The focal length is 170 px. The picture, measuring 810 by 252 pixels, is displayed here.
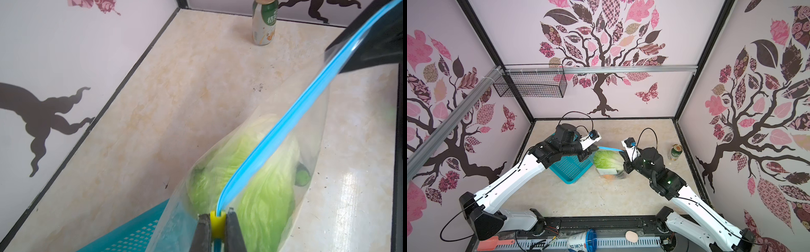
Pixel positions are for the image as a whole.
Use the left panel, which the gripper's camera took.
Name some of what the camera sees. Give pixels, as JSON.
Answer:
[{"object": "zip-top bag", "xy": [305, 139]}]

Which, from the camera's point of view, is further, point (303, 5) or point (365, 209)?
point (303, 5)

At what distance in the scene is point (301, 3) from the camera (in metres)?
0.532

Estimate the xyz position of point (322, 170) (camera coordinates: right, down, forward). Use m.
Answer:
(0.244, 0.084, 0.331)

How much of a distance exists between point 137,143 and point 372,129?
1.773 feet

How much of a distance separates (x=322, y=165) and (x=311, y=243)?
137mm

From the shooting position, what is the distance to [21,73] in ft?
1.357

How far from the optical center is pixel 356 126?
348mm

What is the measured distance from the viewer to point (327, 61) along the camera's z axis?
100mm

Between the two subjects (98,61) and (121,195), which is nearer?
(121,195)

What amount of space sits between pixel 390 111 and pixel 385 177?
0.143 metres

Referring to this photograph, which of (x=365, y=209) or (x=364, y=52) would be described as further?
(x=365, y=209)

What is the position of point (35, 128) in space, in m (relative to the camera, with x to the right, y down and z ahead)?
(-0.405, 0.005, 0.459)

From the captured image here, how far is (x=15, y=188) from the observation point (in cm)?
45.2

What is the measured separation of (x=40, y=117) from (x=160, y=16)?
1.626 feet

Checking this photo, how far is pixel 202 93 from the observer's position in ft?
1.599

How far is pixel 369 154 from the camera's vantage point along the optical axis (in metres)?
0.321

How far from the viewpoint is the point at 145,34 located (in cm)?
64.6
